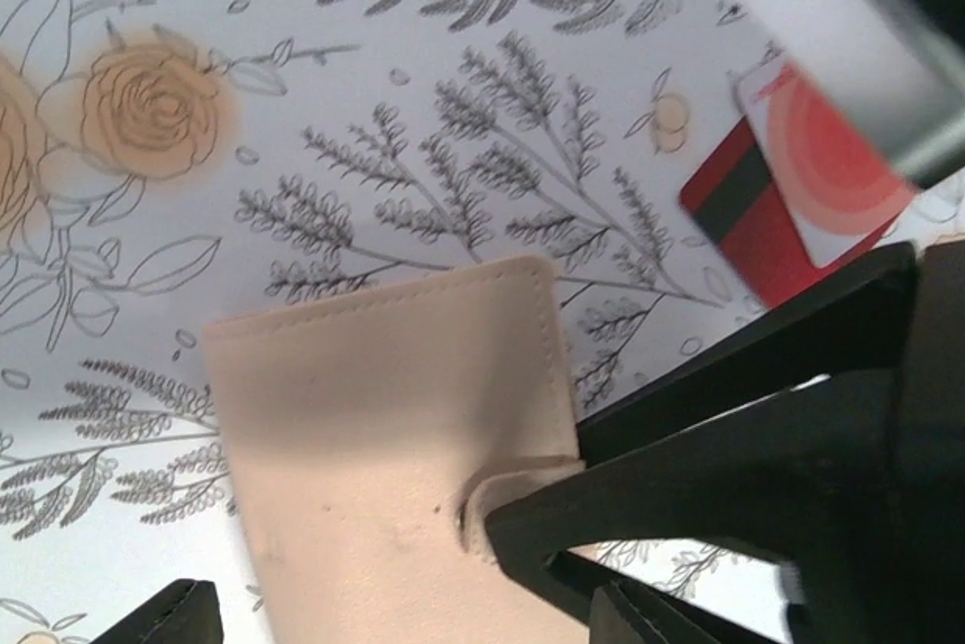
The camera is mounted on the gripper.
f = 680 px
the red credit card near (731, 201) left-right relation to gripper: right
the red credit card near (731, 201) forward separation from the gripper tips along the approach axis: 10.1 cm
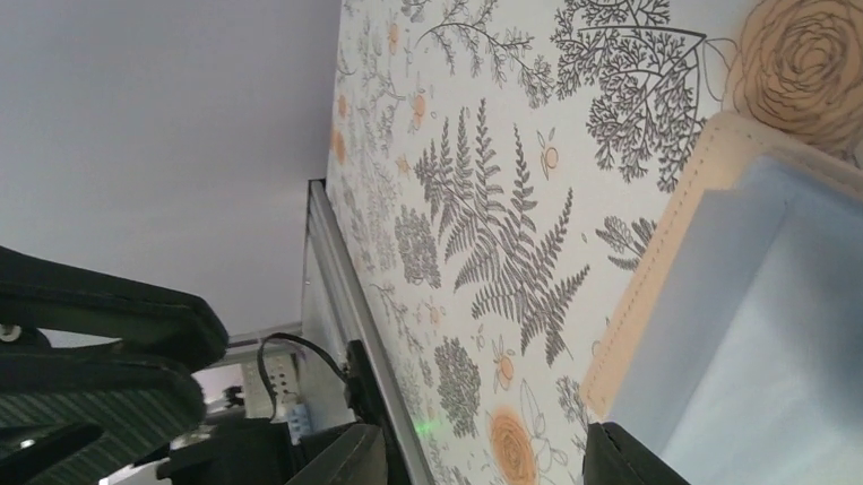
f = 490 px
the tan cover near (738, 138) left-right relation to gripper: right
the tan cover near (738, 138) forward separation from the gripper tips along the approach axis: 4.6 cm
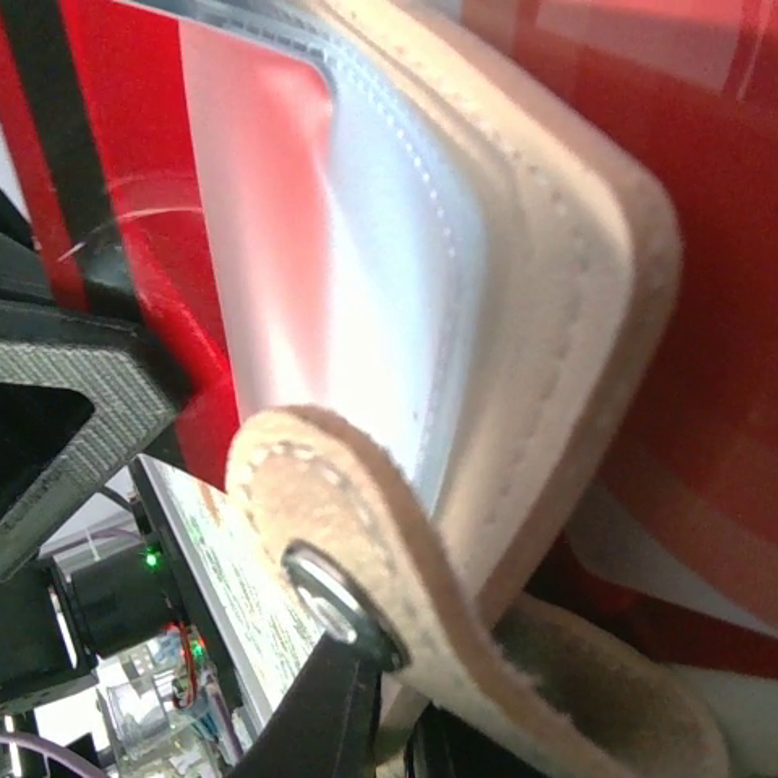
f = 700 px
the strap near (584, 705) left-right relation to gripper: right
